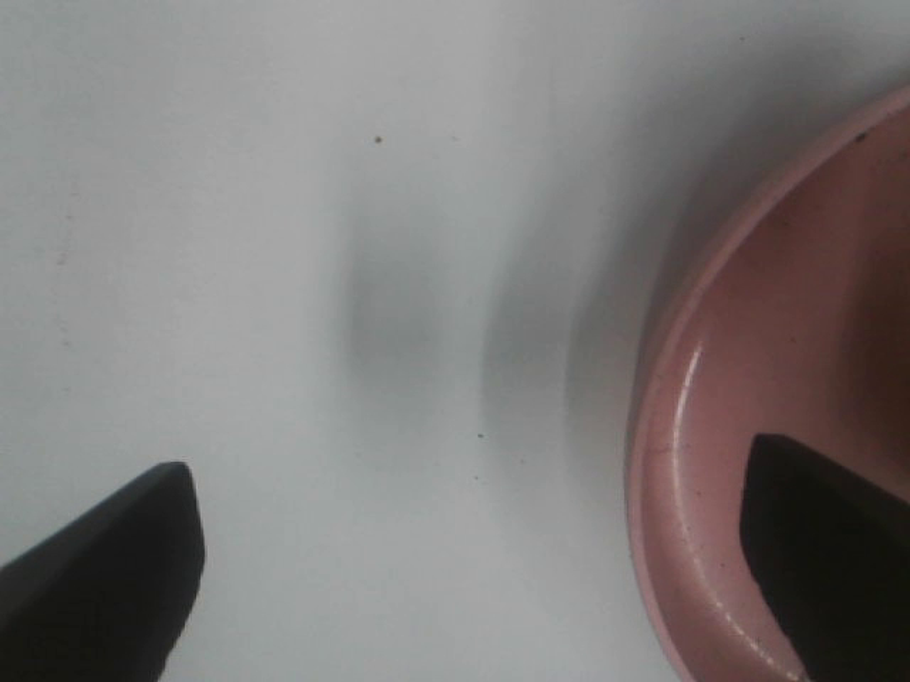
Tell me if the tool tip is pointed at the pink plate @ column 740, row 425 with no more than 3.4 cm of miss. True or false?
False.

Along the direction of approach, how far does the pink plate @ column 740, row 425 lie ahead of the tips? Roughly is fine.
Something like 2 in.

